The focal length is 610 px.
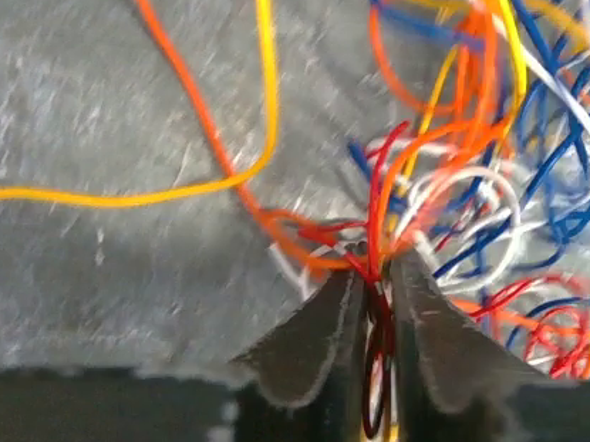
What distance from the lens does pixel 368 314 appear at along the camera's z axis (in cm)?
10.5

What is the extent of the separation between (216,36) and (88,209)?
0.158ft

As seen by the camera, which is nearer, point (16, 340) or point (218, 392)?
point (218, 392)

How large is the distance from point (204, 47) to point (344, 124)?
4.0 centimetres

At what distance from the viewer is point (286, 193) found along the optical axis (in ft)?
0.51

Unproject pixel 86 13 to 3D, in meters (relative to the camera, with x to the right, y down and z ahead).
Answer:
(-0.044, -0.044, 0.134)

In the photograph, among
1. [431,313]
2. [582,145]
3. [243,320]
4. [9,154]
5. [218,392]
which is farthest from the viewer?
[582,145]

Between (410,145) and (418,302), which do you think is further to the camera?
(410,145)

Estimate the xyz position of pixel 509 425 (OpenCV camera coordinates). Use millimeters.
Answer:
(11, 11, 31)

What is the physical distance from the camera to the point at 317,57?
0.502 feet

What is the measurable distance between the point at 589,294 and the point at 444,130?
8.1cm

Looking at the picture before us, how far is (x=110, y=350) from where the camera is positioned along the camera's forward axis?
0.14m

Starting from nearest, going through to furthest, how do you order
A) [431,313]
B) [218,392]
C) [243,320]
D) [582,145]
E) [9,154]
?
1. [218,392]
2. [431,313]
3. [9,154]
4. [243,320]
5. [582,145]

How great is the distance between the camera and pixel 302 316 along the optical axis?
102 mm

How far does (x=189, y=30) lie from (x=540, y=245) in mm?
120

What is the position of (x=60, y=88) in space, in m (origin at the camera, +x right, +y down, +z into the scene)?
(-0.048, -0.028, 0.134)

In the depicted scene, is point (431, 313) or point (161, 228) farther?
point (161, 228)

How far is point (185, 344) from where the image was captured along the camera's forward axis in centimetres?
15.0

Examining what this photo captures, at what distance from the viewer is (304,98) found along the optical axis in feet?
0.50

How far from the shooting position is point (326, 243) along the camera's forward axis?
0.523ft

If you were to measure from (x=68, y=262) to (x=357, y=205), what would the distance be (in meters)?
0.07

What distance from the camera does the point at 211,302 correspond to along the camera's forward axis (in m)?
0.15

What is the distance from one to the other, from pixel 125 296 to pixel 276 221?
38mm
